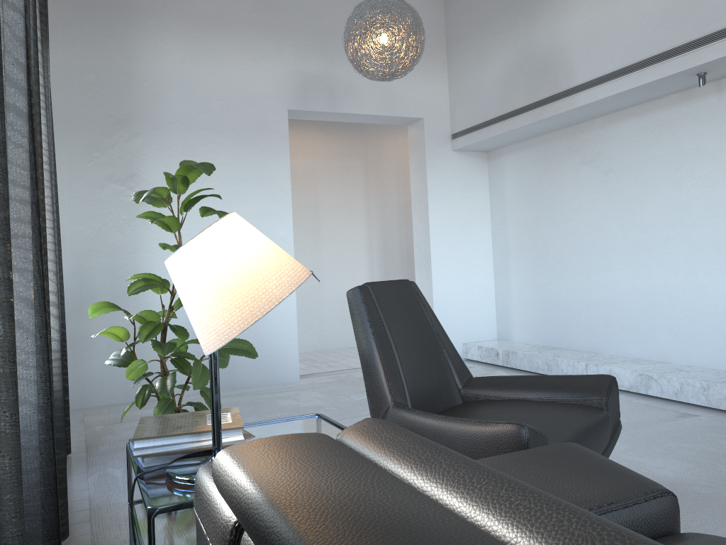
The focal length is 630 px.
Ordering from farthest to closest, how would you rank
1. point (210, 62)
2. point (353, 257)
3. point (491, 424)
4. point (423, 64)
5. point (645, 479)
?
point (353, 257) > point (423, 64) > point (210, 62) > point (491, 424) > point (645, 479)

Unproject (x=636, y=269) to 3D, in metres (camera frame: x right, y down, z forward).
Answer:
(1.89, 0.15, 4.34)

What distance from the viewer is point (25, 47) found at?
1.03 m

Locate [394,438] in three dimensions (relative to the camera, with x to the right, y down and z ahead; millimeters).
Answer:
(46, 281, 923)

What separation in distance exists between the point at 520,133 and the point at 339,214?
97.4 inches

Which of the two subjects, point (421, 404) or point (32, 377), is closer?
point (32, 377)

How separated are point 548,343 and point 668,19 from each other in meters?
2.63

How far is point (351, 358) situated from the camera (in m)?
6.05

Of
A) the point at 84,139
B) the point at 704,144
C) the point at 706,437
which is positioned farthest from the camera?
the point at 84,139

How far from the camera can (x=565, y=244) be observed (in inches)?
195

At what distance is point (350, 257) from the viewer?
6971 millimetres

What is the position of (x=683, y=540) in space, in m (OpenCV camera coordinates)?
(0.59, 0.54, 1.15)

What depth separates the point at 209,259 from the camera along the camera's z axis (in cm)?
140

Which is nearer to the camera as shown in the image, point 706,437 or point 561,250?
point 706,437

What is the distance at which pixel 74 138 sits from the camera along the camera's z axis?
4396 millimetres

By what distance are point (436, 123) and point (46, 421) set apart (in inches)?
194

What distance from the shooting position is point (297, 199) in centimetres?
674

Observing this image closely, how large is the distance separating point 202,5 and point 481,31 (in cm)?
226

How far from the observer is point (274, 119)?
16.4 ft

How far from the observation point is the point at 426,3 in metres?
5.66

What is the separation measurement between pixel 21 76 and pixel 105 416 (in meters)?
3.39

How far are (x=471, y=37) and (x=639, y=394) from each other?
3163 millimetres

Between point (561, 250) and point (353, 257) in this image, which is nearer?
point (561, 250)
